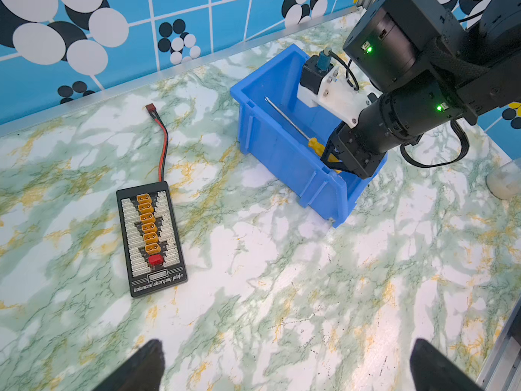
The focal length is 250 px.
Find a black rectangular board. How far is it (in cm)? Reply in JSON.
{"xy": [162, 277], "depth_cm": 33.2}
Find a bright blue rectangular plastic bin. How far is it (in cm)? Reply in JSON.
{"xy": [326, 190], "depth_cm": 36.6}
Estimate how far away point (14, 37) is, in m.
0.328
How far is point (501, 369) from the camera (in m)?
0.424
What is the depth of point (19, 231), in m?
0.324
